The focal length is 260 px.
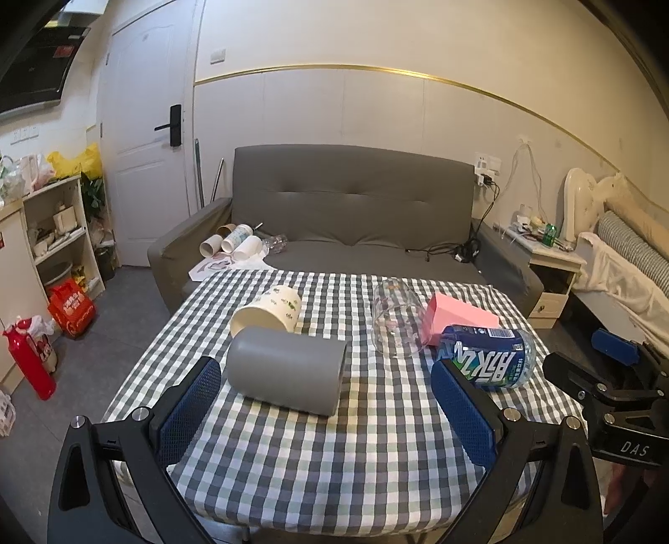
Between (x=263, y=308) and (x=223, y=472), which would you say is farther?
(x=263, y=308)

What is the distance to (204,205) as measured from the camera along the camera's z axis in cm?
127.3

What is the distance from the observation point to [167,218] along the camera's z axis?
1352 mm

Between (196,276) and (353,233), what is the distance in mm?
689

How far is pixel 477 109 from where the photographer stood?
88.4cm

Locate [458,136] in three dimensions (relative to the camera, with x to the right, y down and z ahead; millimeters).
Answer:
(656, -735, 981)

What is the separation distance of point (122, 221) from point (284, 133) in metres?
1.334

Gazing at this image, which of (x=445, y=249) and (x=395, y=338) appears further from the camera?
(x=445, y=249)

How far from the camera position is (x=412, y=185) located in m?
1.044

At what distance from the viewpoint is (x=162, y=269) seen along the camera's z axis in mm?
766

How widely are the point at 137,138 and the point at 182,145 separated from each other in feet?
1.328

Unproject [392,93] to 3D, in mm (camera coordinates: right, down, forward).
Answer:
(321, -902, 925)

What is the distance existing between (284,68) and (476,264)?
130.5 cm

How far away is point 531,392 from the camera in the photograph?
0.722 feet

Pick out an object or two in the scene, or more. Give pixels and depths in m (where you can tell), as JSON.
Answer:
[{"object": "cream paper cup", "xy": [268, 314], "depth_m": 0.256}, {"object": "red extinguisher", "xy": [29, 360]}, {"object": "clear glass cup", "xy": [393, 324]}, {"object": "grey sofa", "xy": [351, 218], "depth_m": 1.121}, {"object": "checked tablecloth", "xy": [335, 452], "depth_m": 0.189}, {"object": "grey cup", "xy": [287, 370], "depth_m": 0.200}]

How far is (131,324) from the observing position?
104.8 cm

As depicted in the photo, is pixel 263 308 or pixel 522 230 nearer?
pixel 263 308

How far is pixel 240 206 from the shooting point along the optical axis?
3.789ft
